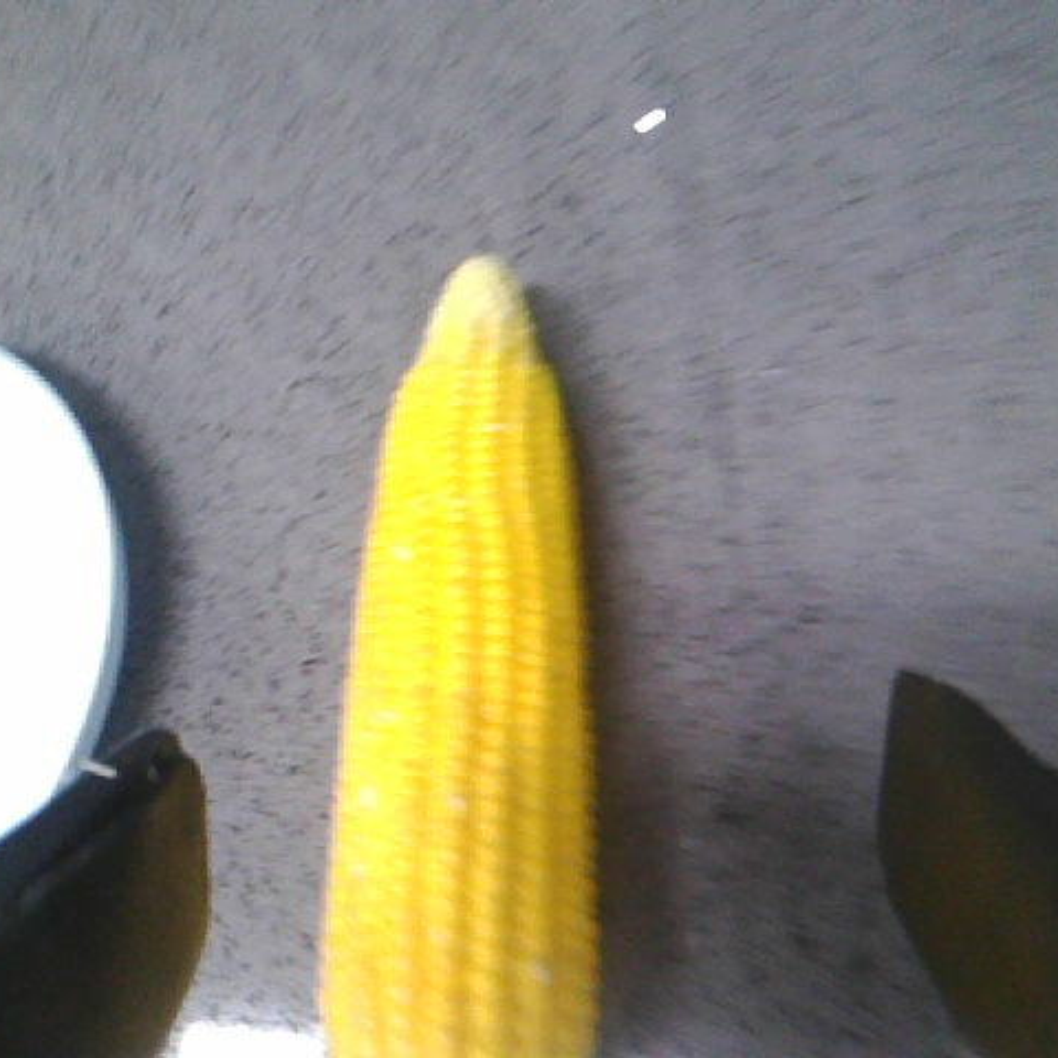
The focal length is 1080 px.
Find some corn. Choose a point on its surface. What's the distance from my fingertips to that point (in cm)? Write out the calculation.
Where the fingertips would meet: pixel (556, 801), depth ≈ 11.7 cm
Corn: pixel (459, 931), depth ≈ 19.0 cm
Forward = object depth − fingertip depth = 19.0 − 11.7 = 7.3 cm
Right of the fingertips ≈ -1.5 cm
Down from the fingertips ≈ 4.2 cm
Straight-line distance = √(forward² + right² + down²) = √(7.3² + (-1.5)² + 4.2²) = 8.6 cm
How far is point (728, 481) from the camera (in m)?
0.259
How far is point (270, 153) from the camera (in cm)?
33.2
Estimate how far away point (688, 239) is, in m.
0.287
